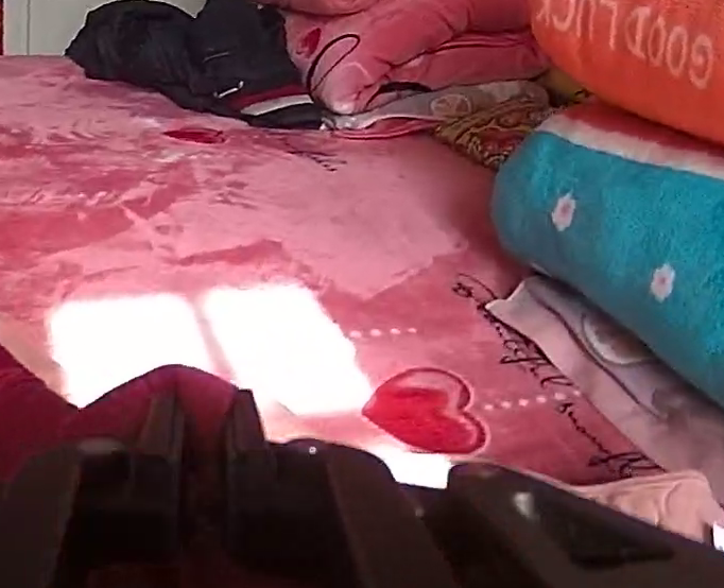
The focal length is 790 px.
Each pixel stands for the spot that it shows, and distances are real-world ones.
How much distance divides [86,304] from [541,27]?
39.6 centimetres

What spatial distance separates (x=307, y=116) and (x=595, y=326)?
0.576m

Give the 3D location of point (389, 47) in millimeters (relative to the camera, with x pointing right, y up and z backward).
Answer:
(41, 319, -1002)

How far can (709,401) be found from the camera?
489mm

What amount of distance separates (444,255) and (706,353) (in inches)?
12.02

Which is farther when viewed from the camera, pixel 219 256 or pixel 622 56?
pixel 219 256

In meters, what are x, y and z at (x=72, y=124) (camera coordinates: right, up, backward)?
(-0.355, 0.209, -0.918)

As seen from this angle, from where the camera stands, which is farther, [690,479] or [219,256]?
[219,256]

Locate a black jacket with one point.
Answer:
[204,57]

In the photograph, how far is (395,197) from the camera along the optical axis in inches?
32.54

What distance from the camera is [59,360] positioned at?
0.469 m

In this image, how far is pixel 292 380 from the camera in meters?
0.498

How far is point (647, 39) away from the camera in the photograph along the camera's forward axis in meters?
0.481

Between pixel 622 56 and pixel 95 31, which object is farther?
pixel 95 31

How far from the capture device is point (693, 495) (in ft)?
1.240

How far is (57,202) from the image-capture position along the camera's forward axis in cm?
69.1

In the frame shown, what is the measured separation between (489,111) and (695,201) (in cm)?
60.6

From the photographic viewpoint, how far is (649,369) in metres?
0.536
